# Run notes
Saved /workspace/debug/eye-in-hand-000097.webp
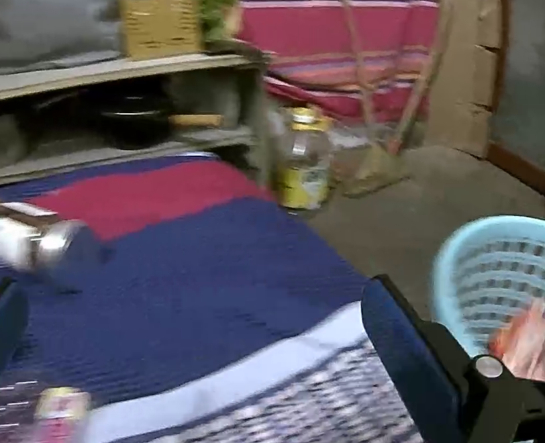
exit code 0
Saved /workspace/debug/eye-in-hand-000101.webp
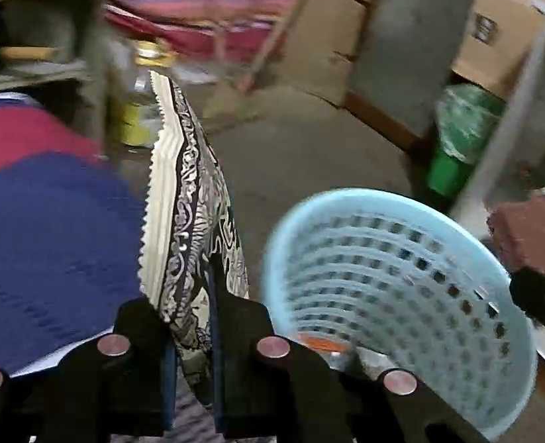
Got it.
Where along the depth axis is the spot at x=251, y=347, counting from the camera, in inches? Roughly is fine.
3 in
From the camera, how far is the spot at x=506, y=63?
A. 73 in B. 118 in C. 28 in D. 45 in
D.
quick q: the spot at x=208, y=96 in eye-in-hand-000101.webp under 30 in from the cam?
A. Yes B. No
B.
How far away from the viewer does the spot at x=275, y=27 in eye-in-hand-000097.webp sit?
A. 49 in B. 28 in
A.
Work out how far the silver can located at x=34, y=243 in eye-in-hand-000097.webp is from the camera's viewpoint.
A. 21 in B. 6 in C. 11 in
C.
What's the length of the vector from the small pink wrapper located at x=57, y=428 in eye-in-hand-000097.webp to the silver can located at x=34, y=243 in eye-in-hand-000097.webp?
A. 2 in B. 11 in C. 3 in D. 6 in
D.
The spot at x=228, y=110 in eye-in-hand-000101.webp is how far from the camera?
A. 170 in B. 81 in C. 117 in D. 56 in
D.
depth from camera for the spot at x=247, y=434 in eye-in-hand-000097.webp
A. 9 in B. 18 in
A.
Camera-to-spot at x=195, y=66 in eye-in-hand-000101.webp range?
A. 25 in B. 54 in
B.
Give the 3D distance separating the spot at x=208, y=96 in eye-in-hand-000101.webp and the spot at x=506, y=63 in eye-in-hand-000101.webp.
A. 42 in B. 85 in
A.
